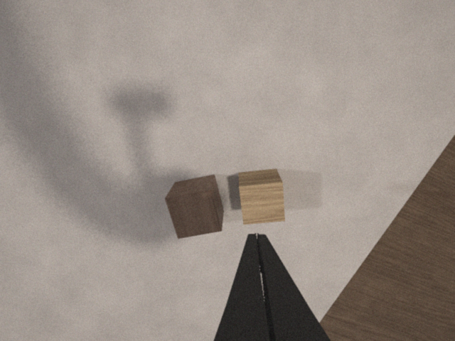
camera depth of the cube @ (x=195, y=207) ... 245 mm
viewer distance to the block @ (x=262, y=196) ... 244 mm
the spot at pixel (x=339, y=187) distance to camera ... 282 mm
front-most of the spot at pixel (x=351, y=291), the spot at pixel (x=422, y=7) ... the spot at pixel (x=422, y=7)
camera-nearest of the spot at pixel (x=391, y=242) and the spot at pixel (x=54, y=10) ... the spot at pixel (x=54, y=10)
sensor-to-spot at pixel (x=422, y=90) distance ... 247 mm
